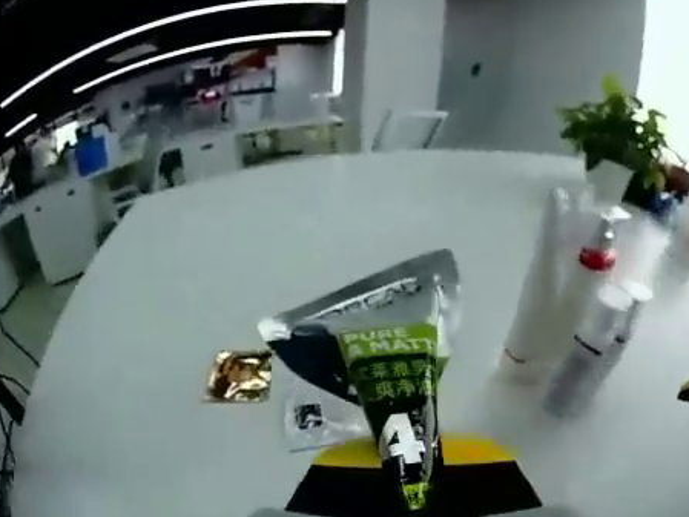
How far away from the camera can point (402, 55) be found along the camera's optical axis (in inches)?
89.49

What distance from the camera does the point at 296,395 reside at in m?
0.27

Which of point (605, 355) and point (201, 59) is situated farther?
point (201, 59)

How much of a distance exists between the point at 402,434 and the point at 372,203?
60.4 centimetres

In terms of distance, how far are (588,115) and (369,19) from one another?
81.29 inches

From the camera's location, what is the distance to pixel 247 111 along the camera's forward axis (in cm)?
258.3

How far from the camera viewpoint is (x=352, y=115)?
2.63 metres

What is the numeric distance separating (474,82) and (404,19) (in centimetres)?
99.5

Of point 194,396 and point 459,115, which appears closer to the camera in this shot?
point 194,396

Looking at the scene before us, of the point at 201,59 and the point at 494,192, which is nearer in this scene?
the point at 494,192

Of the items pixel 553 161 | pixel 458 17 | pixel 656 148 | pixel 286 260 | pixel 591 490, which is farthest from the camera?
pixel 458 17

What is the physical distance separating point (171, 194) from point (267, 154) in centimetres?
363.3

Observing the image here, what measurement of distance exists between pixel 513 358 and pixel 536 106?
2.77 meters

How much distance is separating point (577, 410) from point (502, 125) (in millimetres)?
2963

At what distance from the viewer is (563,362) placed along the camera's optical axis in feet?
0.67

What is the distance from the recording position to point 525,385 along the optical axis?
25.1cm

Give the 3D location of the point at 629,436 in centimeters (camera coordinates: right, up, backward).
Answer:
(25.1, -15.7, -17.2)

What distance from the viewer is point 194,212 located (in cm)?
70.8

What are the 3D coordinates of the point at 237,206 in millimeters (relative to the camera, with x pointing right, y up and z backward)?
(-245, 120, -703)

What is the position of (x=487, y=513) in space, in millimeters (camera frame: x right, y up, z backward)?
(30, -57, -51)

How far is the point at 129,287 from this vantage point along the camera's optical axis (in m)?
0.45

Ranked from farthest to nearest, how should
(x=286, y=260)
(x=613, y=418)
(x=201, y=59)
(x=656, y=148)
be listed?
1. (x=201, y=59)
2. (x=656, y=148)
3. (x=286, y=260)
4. (x=613, y=418)

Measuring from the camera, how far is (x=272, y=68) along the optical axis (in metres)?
4.29
